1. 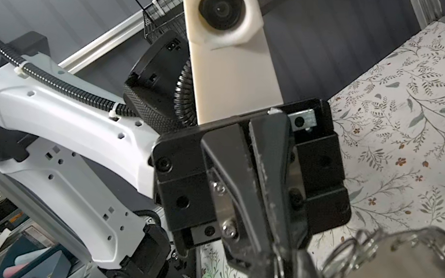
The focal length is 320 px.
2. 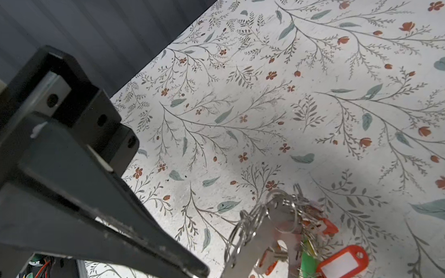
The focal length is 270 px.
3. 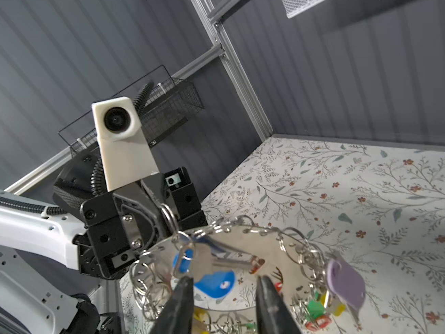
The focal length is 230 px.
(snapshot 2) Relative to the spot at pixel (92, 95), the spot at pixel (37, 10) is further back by 40 cm.
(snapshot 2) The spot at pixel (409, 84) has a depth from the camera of 32 cm.
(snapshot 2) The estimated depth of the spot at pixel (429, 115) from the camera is 29 cm.
